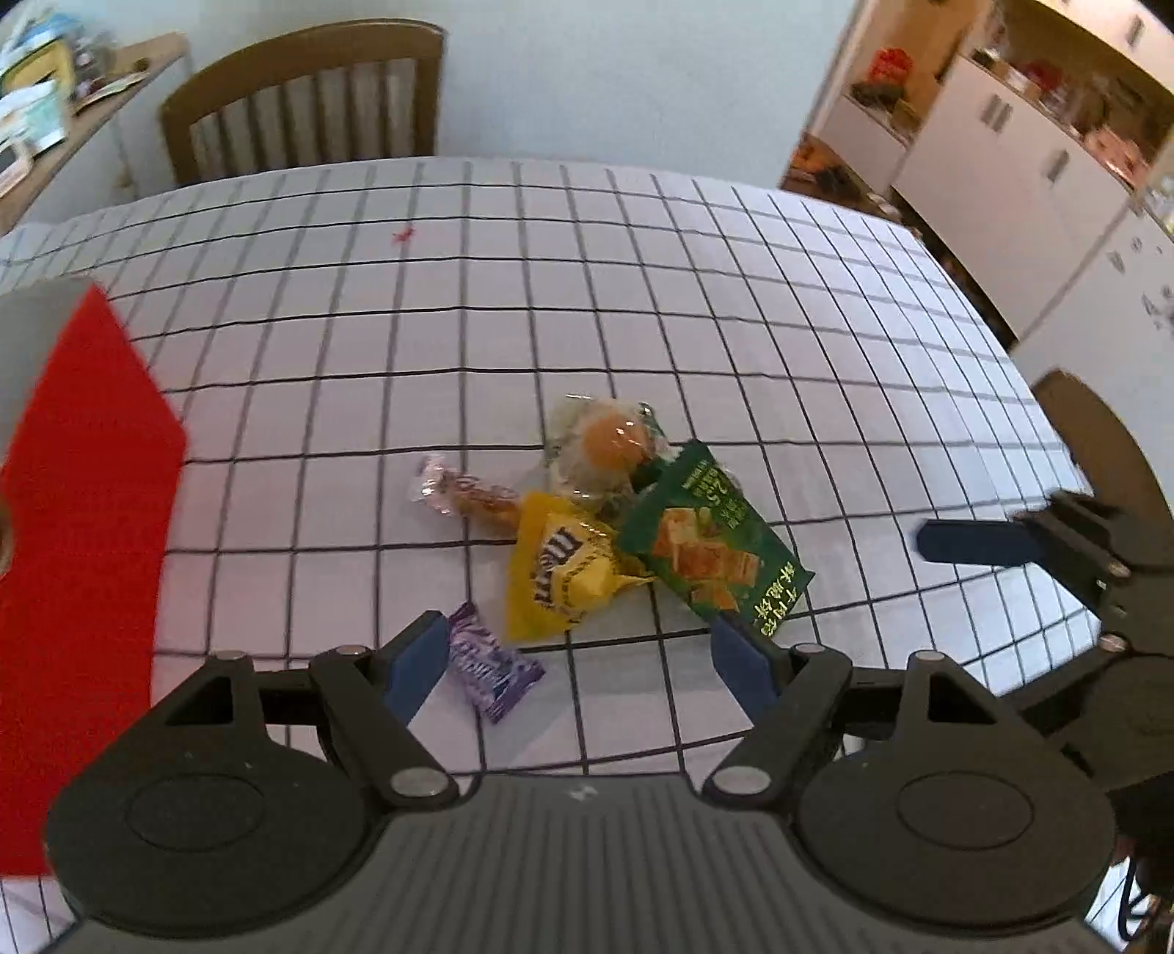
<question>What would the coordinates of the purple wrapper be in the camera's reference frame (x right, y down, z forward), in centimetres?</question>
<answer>(-3.2, 6.8, 19.3)</answer>
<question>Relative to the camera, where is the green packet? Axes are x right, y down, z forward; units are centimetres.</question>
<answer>(4.2, 1.6, 20.1)</answer>
